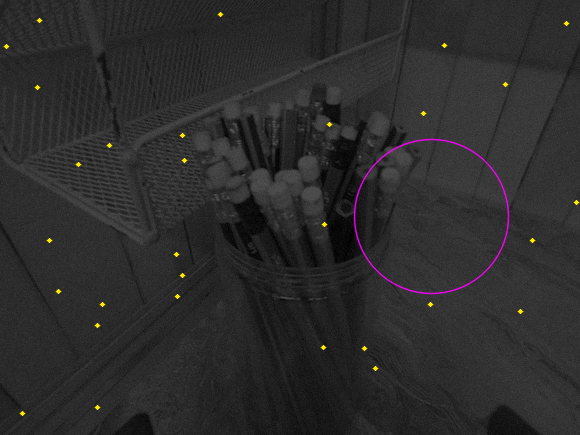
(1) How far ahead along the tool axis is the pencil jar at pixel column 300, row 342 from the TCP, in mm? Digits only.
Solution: 66
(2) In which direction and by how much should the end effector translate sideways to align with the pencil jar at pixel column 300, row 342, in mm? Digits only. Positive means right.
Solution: -8
